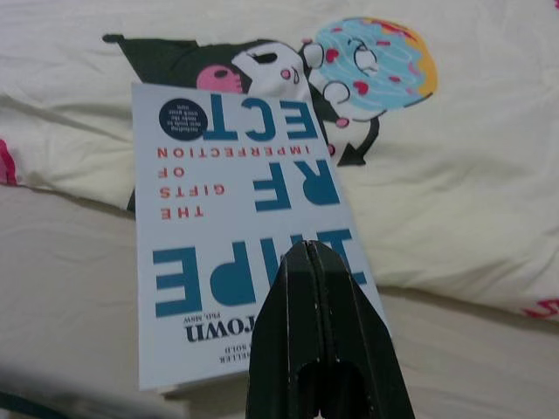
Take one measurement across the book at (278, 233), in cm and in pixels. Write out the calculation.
True size ≈ 14.1 cm
Edge pixels: (137, 237), (356, 232)
Apparent size = √((356 − 137)² + (237 − 232)²) = 219 px
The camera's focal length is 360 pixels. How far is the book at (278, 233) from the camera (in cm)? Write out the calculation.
Distance from the camera = focal length × true size / apparent size = 360 × 14.1 / 219 = 23.2 cm
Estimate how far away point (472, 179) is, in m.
0.256
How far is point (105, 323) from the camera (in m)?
0.238
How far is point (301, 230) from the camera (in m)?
0.240
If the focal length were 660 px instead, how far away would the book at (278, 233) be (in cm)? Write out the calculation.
Distance from the camera = focal length × true size / apparent size = 660 × 14.1 / 219 = 42.5 cm
